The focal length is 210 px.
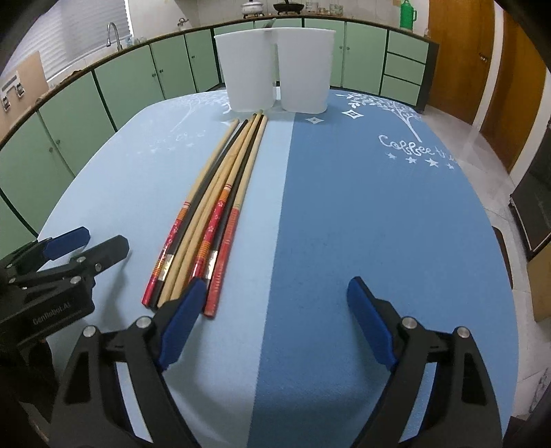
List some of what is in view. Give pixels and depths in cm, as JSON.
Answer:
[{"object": "table", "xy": [344, 206], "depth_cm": 15.6}]

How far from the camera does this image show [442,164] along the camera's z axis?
0.618 feet

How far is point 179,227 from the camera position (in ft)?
0.49

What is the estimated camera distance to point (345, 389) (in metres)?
0.08

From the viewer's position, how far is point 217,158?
20.3cm

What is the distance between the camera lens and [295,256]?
0.438 ft

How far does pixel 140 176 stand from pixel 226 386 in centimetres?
22.1

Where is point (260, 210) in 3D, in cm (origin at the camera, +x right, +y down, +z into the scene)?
(-1.2, -1.1, 15.8)

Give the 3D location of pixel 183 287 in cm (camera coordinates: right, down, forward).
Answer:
(-5.8, 3.9, 12.0)

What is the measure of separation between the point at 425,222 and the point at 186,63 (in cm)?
206.7

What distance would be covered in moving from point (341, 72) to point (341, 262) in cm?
201.8

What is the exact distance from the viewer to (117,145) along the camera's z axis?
10.40 inches

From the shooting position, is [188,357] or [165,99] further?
[165,99]

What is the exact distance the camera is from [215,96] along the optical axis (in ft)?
1.06

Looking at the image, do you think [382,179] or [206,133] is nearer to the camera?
[382,179]

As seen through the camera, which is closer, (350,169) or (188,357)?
(188,357)

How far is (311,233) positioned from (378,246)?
0.158ft

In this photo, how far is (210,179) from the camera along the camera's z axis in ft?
0.59
